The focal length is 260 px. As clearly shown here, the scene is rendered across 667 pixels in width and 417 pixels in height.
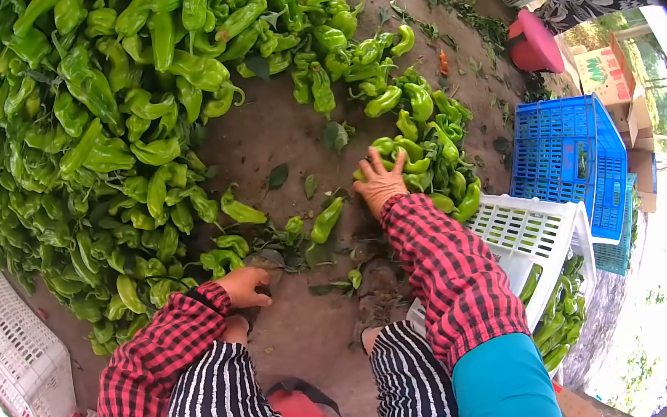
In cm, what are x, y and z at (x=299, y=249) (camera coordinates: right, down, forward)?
(-7.3, 8.8, 54.7)

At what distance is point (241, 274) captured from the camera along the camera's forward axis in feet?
1.267

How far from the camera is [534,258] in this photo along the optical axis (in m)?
0.379

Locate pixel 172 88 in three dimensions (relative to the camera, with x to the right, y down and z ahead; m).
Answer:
(-0.272, -0.209, 0.345)

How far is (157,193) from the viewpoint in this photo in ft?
1.162

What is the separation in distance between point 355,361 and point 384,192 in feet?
1.546

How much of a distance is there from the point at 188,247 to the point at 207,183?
0.142m

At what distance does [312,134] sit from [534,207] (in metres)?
0.501

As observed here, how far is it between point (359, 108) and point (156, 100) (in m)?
0.426

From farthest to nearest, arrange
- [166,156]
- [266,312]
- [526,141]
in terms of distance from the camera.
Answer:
[526,141] → [266,312] → [166,156]

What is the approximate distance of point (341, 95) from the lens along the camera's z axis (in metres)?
0.518

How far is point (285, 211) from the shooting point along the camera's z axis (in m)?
0.541

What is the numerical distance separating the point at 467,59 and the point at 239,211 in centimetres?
74.4

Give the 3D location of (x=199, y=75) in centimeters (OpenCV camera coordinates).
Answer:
(-19.8, -20.0, 31.1)

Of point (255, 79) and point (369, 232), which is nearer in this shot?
point (255, 79)

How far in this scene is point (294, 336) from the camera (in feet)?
1.847

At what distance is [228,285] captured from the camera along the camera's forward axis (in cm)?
34.8

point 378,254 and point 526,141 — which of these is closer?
point 378,254

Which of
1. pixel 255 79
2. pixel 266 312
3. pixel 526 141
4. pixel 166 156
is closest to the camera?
pixel 166 156

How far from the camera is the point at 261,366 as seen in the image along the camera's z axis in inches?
21.74

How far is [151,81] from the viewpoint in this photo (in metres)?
0.345

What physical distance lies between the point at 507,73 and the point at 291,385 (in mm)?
1185
